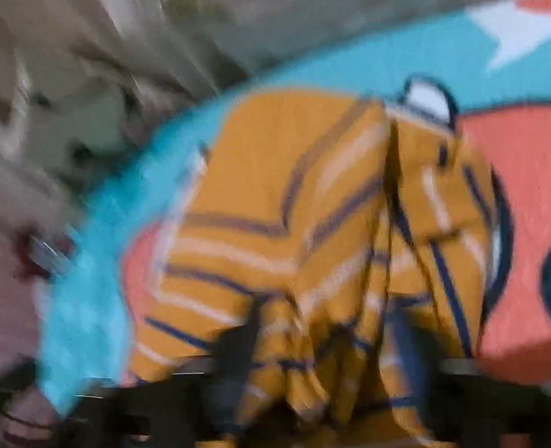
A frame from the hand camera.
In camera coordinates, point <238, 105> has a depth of 0.309 m.
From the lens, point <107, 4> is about 0.344 m away.
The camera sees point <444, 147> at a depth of 0.165 m.
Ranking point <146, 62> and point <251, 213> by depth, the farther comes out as point <146, 62>.
